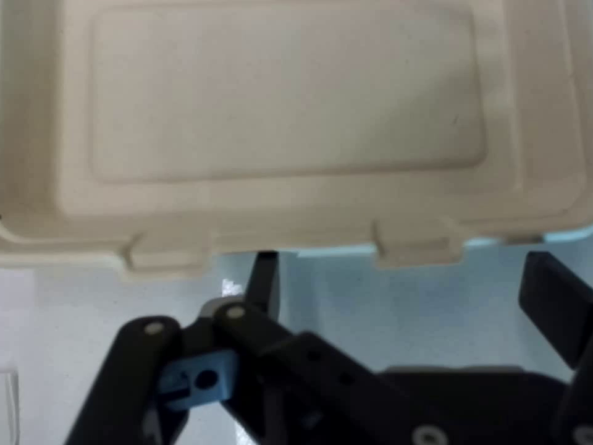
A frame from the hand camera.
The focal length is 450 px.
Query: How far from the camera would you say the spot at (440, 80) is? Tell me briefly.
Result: Around 20.8 centimeters.
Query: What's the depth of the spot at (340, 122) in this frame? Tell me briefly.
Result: The camera is 20.7 centimeters from the spot at (340, 122).
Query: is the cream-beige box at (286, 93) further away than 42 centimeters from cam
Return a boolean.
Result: false
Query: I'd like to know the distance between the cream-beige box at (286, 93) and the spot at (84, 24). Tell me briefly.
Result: Around 10.0 centimeters, point to point.
